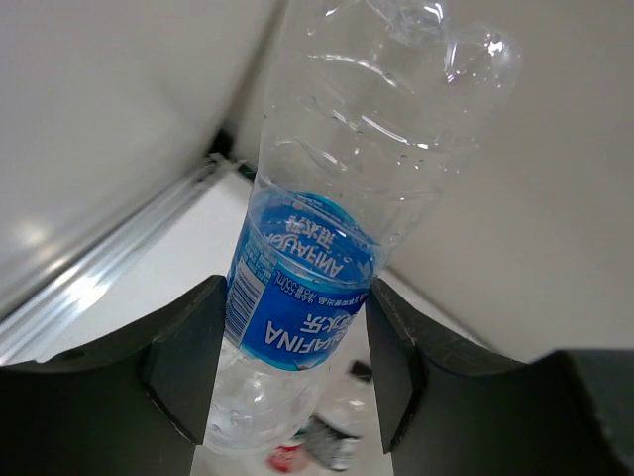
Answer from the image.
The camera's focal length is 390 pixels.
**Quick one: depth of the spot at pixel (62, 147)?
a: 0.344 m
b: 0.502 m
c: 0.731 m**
a

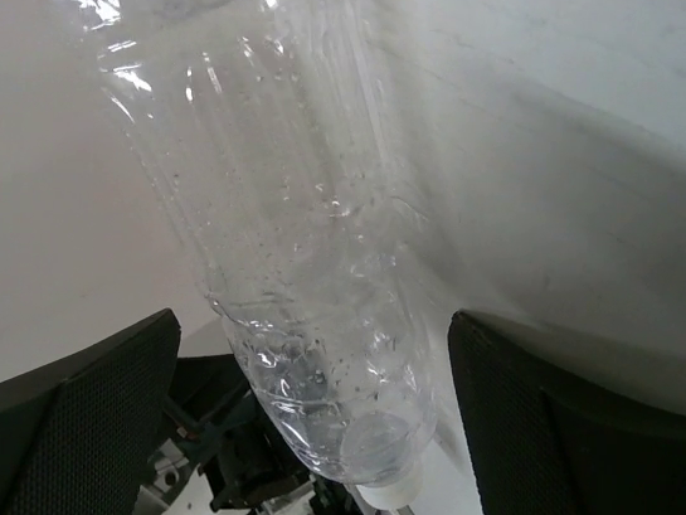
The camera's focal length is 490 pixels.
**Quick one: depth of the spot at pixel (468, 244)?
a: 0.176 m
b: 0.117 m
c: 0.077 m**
b

